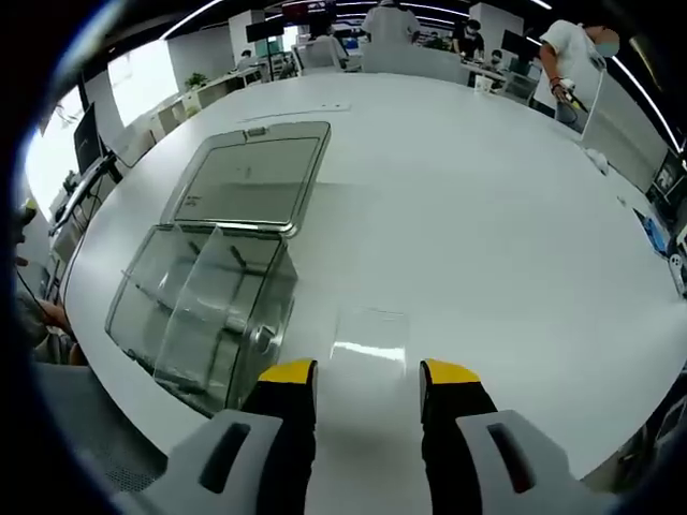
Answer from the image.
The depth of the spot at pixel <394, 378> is 127 mm.
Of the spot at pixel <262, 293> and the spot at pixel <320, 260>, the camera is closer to the spot at pixel <262, 293>.
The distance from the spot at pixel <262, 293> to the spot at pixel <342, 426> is 92 mm.
